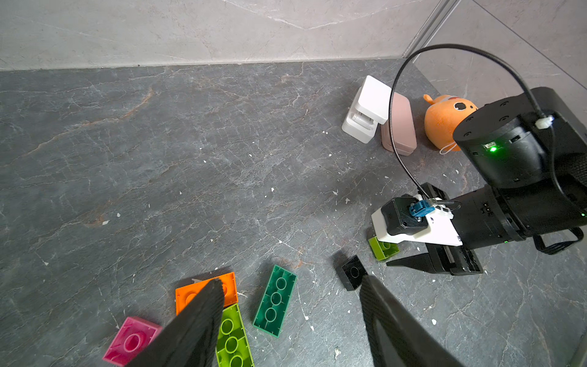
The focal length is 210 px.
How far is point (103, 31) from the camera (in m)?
0.340
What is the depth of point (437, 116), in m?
0.445
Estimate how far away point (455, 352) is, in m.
0.285
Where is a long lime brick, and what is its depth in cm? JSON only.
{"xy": [232, 341], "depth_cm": 21.5}
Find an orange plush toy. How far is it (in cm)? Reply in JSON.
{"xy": [440, 122], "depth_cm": 44.2}
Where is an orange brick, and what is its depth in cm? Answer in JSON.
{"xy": [231, 286], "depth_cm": 24.6}
